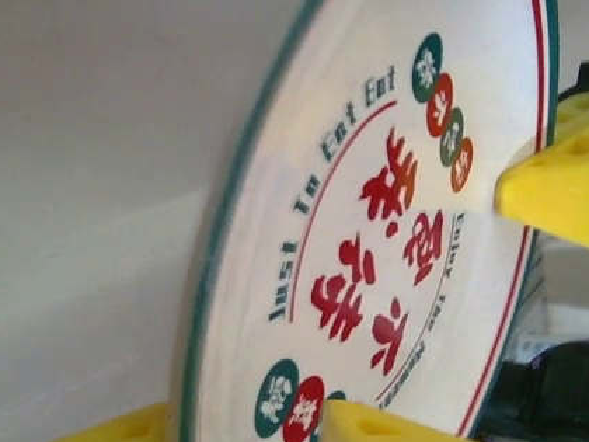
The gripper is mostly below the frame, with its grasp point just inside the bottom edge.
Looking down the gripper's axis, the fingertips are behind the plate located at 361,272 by 4.5 cm.
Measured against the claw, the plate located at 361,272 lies right.
